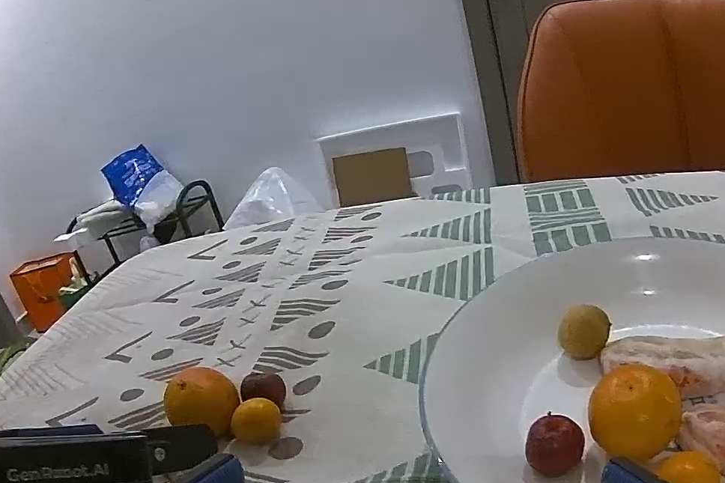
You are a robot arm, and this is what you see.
**In which direction, leftward or rightward from the camera, would a sideways sweep of the small yellow fruit @ (255, 420) bring it into contact with the orange @ (634, 400)?**
rightward

**Seen from the camera, does reaching the small yellow fruit @ (255, 420) from its right put the hand between the yellow-green fruit @ (583, 329) and the small yellow fruit @ (255, 420)?**
yes

**If the robot collected items in top-down order as shown in the photo, which of the red fruit @ (554, 447) or the yellow-green fruit @ (583, 329) would be collected later?**
the red fruit

